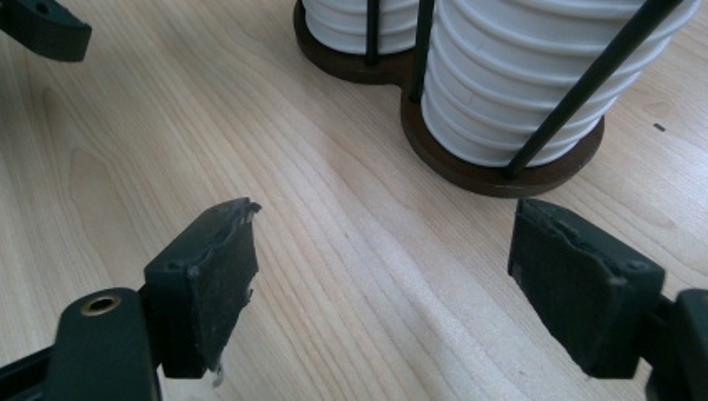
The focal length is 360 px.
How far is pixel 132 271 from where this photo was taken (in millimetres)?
176

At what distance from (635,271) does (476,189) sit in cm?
12.2

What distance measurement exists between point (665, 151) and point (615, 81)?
0.100 metres

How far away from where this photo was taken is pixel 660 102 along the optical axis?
0.209 meters

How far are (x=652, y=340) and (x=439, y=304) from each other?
103mm

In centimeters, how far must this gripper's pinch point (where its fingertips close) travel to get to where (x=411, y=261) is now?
6.7

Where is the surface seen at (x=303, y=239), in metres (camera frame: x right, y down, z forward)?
(-0.025, 0.020, 0.180)

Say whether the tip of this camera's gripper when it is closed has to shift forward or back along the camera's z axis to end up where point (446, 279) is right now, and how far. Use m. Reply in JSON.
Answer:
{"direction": "forward", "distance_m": 0.056}

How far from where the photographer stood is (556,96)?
0.131 m

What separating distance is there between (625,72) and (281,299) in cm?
16.2

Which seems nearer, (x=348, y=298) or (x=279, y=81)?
(x=348, y=298)

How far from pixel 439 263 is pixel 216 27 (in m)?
0.218

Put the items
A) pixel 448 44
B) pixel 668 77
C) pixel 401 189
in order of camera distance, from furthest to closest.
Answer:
pixel 668 77 → pixel 401 189 → pixel 448 44

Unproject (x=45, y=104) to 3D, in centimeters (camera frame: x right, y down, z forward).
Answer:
(-19.3, -6.0, 22.6)

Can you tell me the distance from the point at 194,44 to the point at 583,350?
26.9cm

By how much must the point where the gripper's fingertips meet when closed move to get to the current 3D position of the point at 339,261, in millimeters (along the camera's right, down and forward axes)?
(-15, 23, 62)

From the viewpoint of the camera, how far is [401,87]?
0.714 feet

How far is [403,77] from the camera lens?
212 mm

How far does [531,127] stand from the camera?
148 mm

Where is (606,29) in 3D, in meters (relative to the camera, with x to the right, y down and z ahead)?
(0.074, -0.050, 0.105)

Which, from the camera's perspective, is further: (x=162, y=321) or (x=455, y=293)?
(x=455, y=293)

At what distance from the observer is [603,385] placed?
0.145m

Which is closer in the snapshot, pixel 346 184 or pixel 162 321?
pixel 162 321

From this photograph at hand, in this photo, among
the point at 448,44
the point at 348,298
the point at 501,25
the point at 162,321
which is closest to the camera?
the point at 162,321

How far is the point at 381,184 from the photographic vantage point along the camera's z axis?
19.2 centimetres

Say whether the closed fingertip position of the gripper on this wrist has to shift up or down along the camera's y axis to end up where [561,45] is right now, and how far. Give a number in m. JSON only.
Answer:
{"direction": "up", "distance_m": 0.055}

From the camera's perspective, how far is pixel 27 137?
0.706ft
